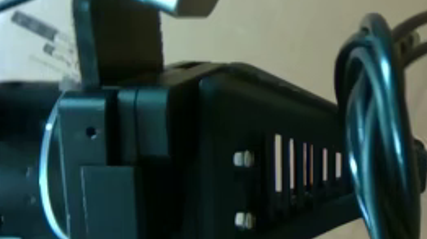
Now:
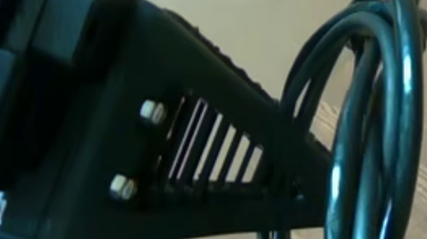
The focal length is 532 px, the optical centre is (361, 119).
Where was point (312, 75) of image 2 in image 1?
moved
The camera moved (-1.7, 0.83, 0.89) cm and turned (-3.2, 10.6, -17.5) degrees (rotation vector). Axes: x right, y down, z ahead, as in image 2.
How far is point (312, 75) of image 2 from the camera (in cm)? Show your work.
Match in image 1: it moved, so can't triangulate
Estimated depth ≈ 14.6 cm
